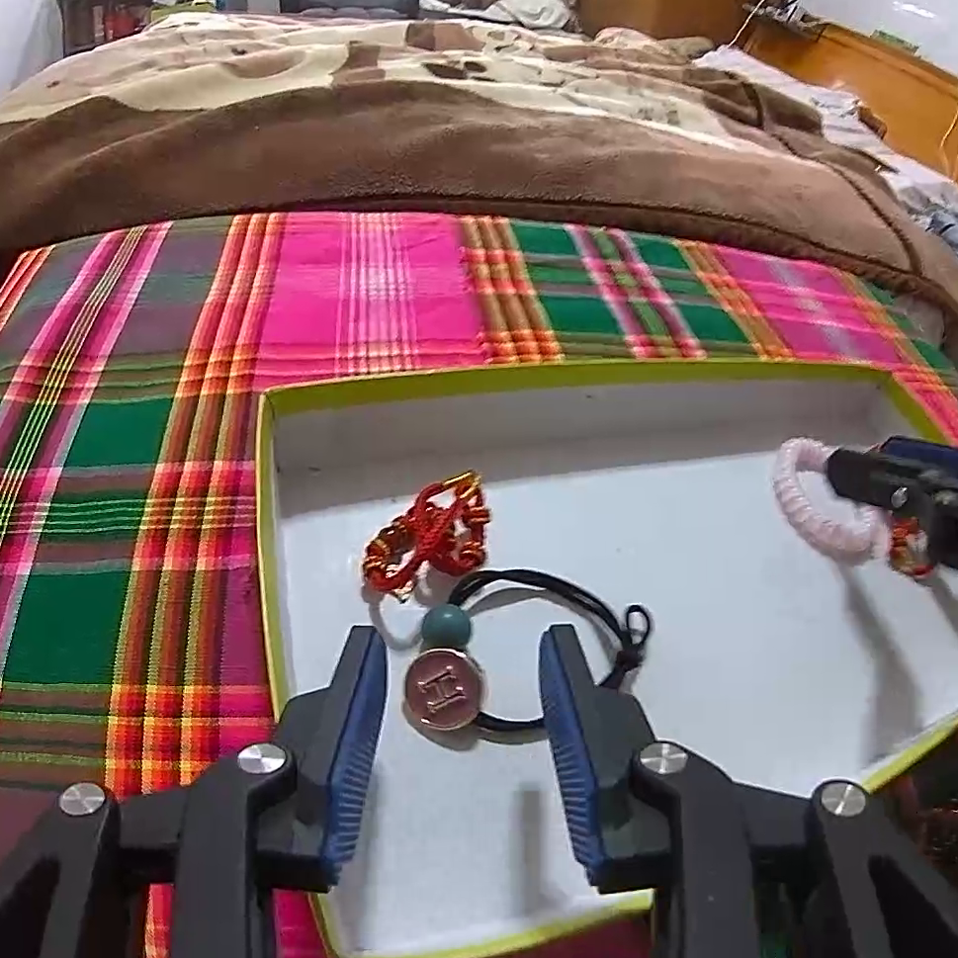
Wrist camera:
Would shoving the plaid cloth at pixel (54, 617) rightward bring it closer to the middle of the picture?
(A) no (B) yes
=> (B) yes
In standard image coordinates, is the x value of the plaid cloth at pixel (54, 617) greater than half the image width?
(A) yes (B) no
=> (B) no
